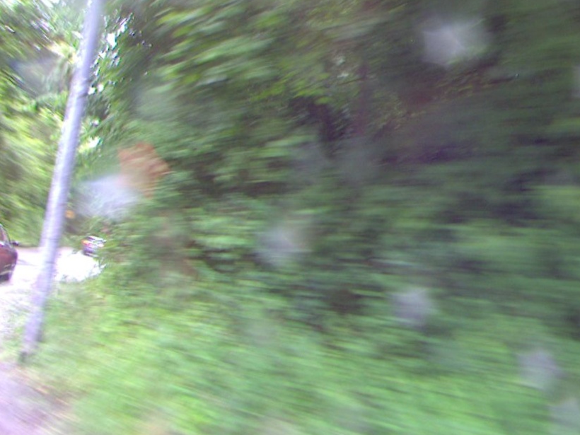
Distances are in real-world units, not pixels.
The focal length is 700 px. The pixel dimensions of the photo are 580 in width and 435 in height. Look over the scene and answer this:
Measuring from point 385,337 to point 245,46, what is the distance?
88.7 inches

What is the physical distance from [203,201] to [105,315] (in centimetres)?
151

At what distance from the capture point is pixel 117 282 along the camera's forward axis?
8683mm

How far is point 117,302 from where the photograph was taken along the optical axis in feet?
23.7

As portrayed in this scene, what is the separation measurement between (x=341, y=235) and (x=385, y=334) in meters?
1.11

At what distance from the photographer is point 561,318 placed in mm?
3734

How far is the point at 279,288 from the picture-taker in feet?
19.0

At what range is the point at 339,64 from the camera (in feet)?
17.2

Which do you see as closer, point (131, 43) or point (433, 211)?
point (433, 211)

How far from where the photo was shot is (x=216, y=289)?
21.4ft

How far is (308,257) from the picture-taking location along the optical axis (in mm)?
5323

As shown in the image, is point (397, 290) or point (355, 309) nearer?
point (397, 290)

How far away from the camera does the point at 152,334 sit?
674cm

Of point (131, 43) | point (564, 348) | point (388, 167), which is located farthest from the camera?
point (131, 43)

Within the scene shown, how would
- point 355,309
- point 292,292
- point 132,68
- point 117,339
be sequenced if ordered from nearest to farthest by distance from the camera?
point 355,309
point 292,292
point 117,339
point 132,68

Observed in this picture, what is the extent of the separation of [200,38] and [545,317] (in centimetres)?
386

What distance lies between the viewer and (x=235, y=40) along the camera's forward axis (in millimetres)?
5304

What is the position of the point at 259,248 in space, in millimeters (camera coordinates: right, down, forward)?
(-212, 225, 5371)

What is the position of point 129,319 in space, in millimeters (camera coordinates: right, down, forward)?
(-1449, 926, 6958)

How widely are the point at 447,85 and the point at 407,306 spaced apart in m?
2.73

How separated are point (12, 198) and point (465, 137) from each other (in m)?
42.8

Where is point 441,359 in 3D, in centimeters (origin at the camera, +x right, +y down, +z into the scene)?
(97, 89, 440)

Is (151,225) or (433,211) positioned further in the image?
(151,225)
